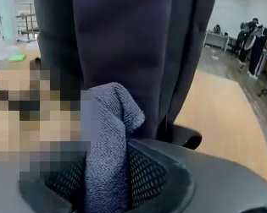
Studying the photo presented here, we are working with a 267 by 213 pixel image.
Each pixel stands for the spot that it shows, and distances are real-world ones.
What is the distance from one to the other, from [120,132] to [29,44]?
763 millimetres

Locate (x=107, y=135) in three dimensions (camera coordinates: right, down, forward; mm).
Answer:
(-19, 22, 97)

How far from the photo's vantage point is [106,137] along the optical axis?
0.097m

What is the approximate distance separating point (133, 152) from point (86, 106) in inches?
2.04

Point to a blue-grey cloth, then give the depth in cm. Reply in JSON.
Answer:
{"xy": [106, 149], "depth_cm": 9.6}

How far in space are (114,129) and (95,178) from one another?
0.130 ft

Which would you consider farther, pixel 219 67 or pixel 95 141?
pixel 219 67

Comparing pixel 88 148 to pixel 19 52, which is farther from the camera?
pixel 19 52

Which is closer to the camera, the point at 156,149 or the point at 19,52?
the point at 156,149

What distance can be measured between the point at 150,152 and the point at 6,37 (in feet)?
18.725

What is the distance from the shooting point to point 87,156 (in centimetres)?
9.2

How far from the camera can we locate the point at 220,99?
0.389 metres

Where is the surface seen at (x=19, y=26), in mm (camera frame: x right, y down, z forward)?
(-3959, -2596, 2755)

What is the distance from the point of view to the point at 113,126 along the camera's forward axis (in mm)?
100

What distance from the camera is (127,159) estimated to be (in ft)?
0.345

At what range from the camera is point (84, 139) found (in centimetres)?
9.3

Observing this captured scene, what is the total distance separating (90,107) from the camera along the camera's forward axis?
0.320 feet

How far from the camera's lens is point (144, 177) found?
91 mm
